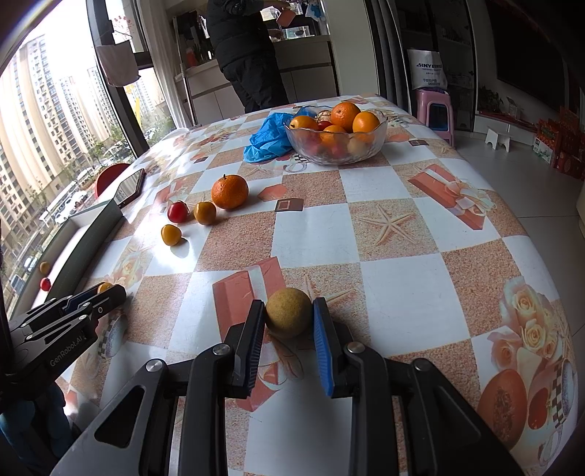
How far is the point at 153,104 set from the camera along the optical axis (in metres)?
1.304

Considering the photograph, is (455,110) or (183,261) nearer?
(183,261)

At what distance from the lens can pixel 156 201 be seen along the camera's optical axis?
0.284 metres

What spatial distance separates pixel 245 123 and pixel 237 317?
495 millimetres

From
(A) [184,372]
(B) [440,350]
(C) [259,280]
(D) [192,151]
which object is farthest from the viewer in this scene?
(D) [192,151]

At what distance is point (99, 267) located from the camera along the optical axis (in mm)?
212

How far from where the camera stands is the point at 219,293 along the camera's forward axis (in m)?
0.151

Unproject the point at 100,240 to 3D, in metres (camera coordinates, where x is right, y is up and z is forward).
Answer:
(-0.274, 0.014, 0.246)

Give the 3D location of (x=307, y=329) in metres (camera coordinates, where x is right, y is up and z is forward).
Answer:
(0.011, -0.045, 0.122)

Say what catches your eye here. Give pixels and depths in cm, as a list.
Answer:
- dull yellow round fruit (289, 317): 10.4 cm

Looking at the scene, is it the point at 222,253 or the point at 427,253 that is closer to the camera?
the point at 427,253

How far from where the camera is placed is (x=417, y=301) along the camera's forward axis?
0.116 metres

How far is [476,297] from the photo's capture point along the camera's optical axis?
10.3cm

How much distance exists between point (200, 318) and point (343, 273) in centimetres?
10.1

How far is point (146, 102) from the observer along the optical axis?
1200 mm

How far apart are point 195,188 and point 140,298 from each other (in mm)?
171

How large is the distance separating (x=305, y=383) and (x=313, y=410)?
0.051ft

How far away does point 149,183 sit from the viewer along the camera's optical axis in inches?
14.11
